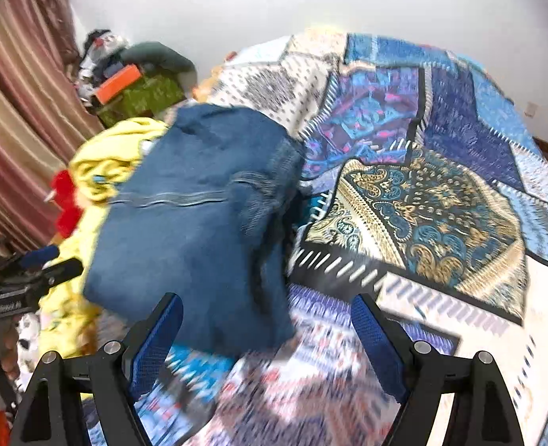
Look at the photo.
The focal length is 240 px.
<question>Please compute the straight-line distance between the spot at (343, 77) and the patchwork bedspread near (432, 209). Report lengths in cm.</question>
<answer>34.9</answer>
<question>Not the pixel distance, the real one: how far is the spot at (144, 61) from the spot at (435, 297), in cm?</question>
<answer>154.3</answer>
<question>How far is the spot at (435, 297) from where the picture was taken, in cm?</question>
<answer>13.2</answer>
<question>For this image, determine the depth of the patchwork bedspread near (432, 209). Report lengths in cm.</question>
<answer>15.7</answer>
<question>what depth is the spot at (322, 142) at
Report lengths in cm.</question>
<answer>33.1</answer>
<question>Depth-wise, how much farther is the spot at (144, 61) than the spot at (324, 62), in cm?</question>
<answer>61.4</answer>
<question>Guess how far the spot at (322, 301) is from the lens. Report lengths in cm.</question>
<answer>16.0</answer>
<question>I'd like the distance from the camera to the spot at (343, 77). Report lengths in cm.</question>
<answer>38.7</answer>
